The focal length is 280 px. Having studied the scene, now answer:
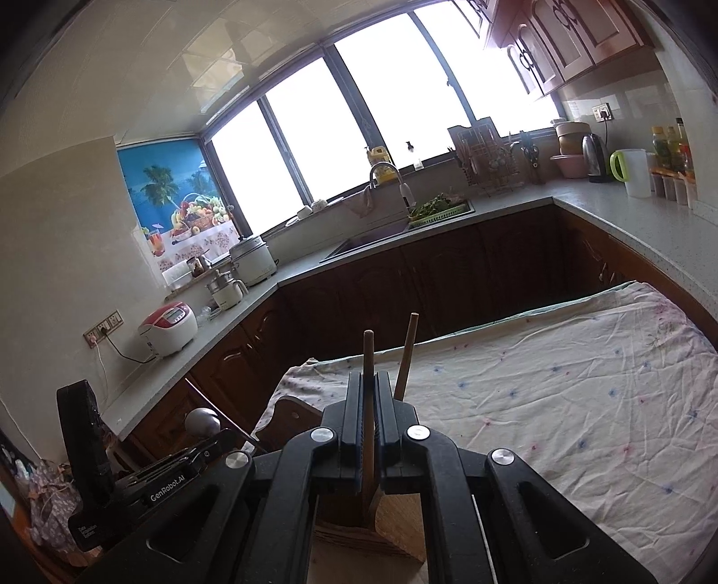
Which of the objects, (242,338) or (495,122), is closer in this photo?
(242,338)

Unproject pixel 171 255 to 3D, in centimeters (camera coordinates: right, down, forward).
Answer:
(-130.9, -35.6, 151.7)

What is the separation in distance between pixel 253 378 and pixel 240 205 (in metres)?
1.652

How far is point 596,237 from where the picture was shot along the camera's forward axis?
574 mm

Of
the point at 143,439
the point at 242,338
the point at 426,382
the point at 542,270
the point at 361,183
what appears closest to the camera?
the point at 426,382

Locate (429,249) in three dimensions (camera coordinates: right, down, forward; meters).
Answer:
(0.275, -0.248, 1.137)

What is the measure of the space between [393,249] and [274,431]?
1.057 m

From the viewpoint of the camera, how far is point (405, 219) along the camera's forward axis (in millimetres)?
1549

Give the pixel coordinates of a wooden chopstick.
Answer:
(368, 354)

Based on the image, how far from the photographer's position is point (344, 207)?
1704 millimetres

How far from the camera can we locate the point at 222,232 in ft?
6.502

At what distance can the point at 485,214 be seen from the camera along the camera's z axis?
99.0 centimetres

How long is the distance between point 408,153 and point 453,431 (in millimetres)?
1635

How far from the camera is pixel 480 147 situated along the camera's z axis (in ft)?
3.742

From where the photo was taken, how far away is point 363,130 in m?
1.584

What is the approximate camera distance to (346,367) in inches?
21.22

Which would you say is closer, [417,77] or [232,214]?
[417,77]

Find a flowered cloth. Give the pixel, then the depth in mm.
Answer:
(560, 404), 258 mm

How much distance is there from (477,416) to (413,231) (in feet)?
3.209
